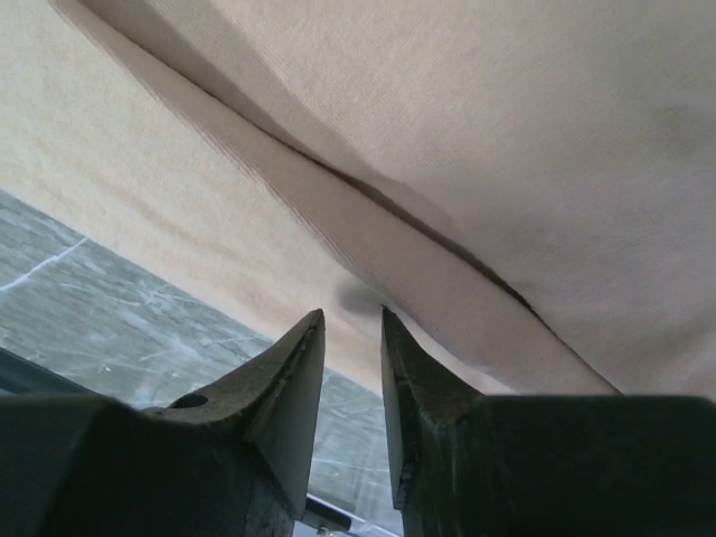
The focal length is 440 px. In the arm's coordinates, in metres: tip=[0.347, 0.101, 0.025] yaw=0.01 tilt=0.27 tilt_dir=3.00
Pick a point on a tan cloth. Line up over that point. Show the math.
Tan cloth: at (289, 157)
Spot straight below the gripper: (359, 298)
Error right in the picture ~ -0.016 m
Error up in the picture ~ 0.058 m
Picture right, in the arm's axes = (cos(yaw), sin(yaw)) = (cos(0.01), sin(0.01)) = (1.000, 0.010)
Picture up, in the arm's axes = (-sin(yaw), cos(yaw)) = (-0.010, 1.000)
Move = error right * picture right + error up * picture up = -0.016 * (1.000, 0.010) + 0.058 * (-0.010, 1.000) = (-0.017, 0.058) m
Target = tip + move = (0.347, 0.101) + (-0.017, 0.058) = (0.330, 0.159) m
Length of the move = sqrt((-0.017)**2 + 0.058**2) = 0.060 m
Lined up already (within 0.02 m)? 0.060 >= 0.02, so no
